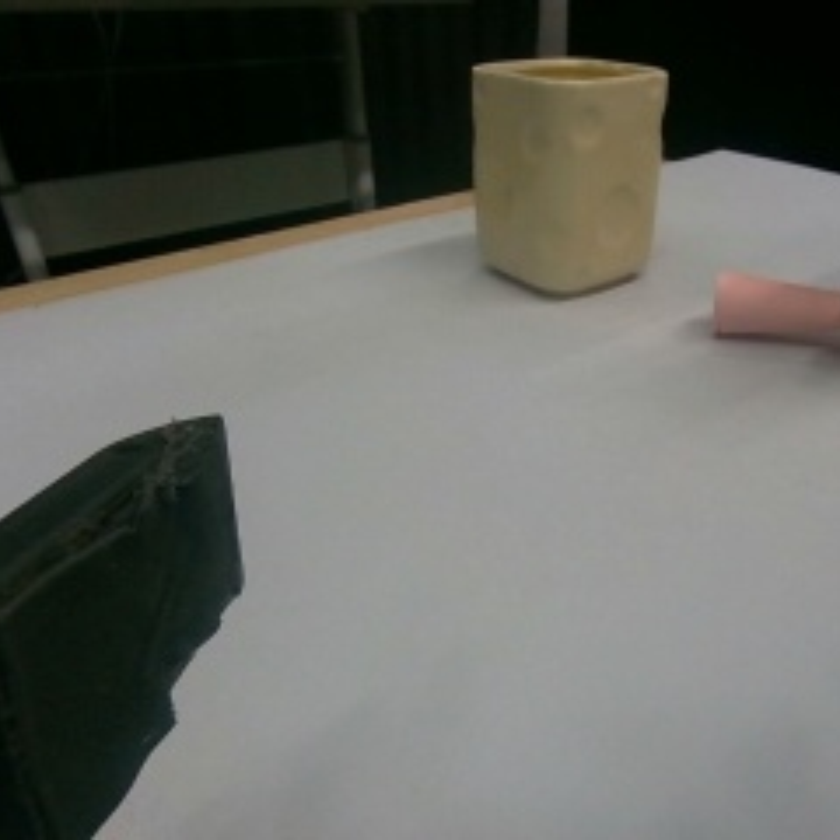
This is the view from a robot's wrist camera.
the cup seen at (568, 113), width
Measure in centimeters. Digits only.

9.8

